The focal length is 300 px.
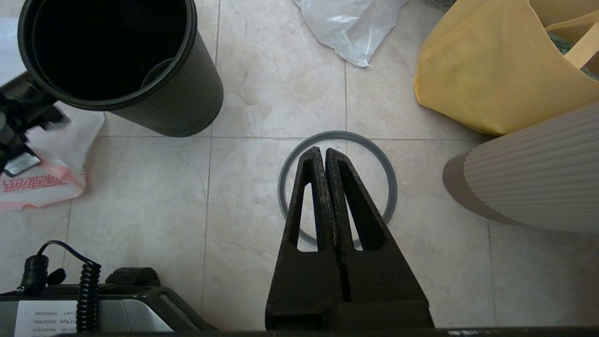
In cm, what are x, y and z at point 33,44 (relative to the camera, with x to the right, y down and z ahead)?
(-40.5, -19.0, 45.5)

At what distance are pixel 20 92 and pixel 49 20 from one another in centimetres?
12.6

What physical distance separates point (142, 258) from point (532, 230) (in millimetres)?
848

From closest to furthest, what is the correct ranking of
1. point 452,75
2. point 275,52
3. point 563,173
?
point 563,173, point 452,75, point 275,52

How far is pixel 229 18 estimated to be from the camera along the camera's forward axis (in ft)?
2.350

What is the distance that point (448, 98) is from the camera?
23.63 inches

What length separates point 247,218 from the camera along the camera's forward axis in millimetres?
656

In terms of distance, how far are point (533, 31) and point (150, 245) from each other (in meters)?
0.779

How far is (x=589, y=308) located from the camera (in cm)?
61.6

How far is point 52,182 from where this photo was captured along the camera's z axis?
636 millimetres

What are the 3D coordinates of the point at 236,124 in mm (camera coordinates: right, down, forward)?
(-144, -102, 687)

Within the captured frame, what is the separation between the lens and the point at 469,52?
53.0cm

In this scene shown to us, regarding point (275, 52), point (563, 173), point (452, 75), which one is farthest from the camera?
point (275, 52)

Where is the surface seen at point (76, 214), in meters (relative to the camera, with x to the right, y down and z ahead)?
(-0.494, 0.100, 0.659)

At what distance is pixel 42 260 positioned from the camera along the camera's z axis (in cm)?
43.8

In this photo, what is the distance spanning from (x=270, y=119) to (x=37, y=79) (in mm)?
404

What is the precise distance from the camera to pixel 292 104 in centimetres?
68.9

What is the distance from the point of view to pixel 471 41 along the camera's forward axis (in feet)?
1.705

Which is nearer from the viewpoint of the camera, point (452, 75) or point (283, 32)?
point (452, 75)

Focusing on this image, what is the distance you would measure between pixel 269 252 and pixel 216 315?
6.66 inches

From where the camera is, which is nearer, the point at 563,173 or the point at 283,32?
the point at 563,173

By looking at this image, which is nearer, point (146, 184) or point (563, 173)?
point (563, 173)

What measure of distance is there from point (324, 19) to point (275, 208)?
0.417 meters
